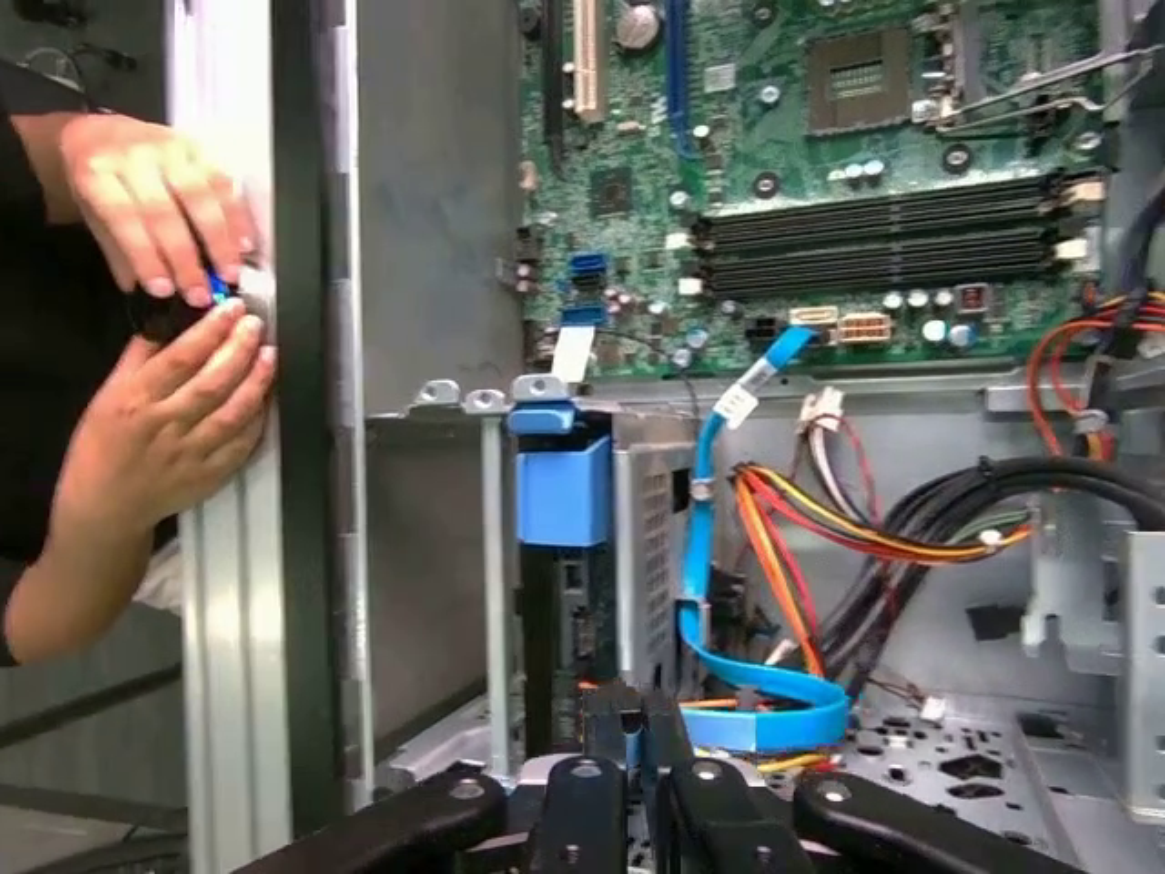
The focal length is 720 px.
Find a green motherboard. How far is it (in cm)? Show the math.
Location: (867, 172)
Endpoints: (523, 189), (1102, 189)
Size in the image = 1102 - 523 = 579 px
Physical size ≈ 24.5 cm
Depth = focal length · physical size / size in the image = 720 · 24.5 / 579 = 30.5 cm
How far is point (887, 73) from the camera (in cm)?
29.8
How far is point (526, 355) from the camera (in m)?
0.36
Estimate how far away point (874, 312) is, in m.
0.30
